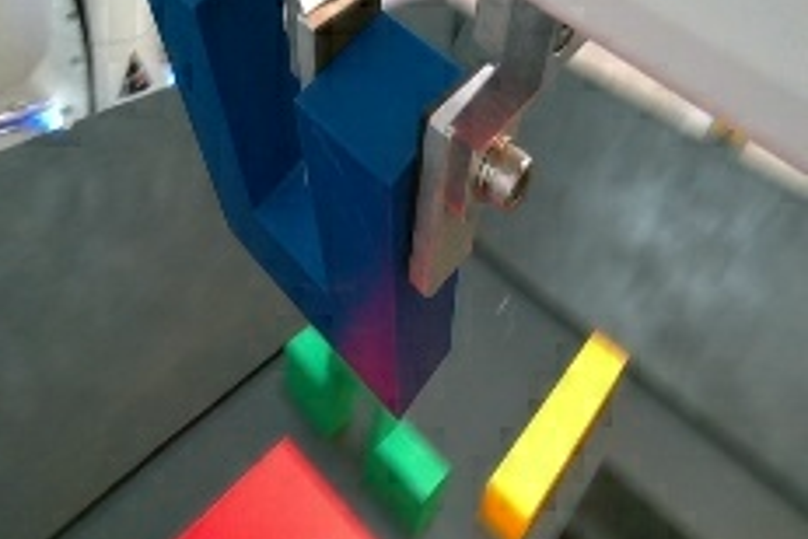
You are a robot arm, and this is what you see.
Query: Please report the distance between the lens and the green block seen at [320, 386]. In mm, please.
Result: About 461 millimeters.
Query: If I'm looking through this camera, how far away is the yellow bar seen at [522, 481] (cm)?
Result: About 44.2 centimeters.
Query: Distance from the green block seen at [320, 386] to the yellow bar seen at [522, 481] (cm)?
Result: About 17.5 centimeters.
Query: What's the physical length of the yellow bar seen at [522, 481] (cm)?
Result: About 20.7 centimeters.
